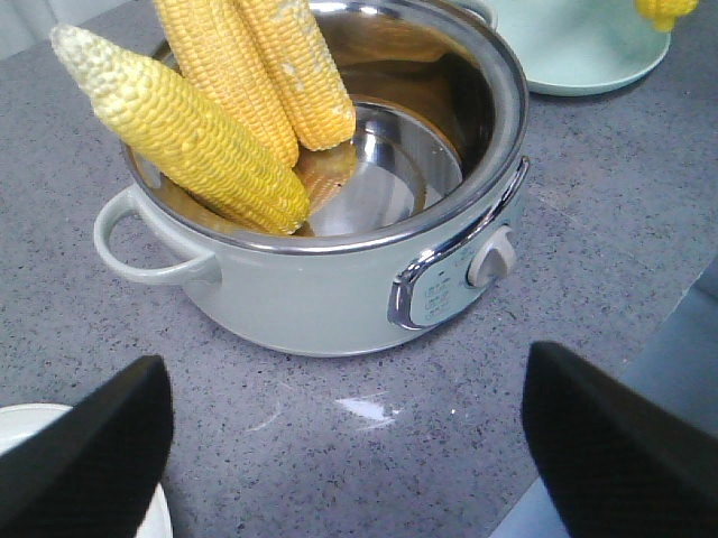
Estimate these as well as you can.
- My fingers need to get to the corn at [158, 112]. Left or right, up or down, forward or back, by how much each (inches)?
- left 3.3 inches, up 1.4 inches, forward 6.3 inches
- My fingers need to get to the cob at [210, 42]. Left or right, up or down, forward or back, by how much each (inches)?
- left 3.0 inches, up 2.5 inches, forward 10.0 inches
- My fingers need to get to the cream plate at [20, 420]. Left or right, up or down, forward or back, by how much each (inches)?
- left 7.5 inches, down 5.8 inches, forward 6.8 inches
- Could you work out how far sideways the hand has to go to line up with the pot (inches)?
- right 1.3 inches
